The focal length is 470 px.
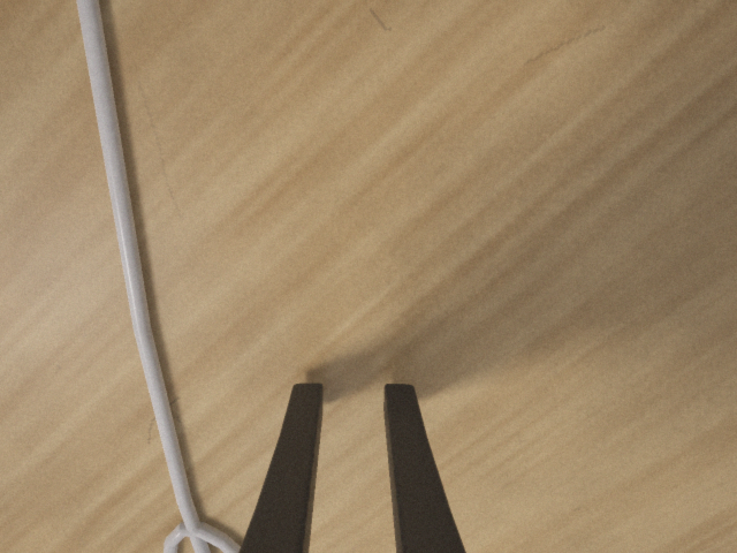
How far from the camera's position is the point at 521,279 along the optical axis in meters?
0.094

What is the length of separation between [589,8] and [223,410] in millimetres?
102

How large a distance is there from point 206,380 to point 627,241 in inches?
3.51

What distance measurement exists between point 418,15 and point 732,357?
9.6 cm

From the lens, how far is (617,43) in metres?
0.082

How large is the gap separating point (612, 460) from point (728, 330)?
0.123 feet

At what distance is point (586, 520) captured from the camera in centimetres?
11.6

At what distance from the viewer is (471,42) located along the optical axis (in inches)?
3.15

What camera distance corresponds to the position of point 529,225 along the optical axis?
0.299ft

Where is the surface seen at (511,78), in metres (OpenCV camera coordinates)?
(0.025, -0.034, 0.082)

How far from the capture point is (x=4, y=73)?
0.076 meters

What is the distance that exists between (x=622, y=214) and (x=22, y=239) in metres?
0.114

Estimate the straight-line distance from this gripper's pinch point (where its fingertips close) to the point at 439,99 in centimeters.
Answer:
6.0

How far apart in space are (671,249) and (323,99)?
73 millimetres

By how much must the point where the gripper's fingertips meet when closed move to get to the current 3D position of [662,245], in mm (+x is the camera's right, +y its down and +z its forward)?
(61, -31, -3)

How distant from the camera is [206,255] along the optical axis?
8.8 cm

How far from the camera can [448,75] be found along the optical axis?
0.267ft

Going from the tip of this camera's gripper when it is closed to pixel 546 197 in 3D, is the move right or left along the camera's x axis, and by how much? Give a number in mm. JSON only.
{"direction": "right", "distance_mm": 37}

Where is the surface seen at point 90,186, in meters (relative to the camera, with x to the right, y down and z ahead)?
(-0.051, -0.016, 0.083)

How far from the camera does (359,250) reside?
0.090 metres

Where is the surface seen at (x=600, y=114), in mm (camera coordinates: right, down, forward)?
(41, -29, 85)
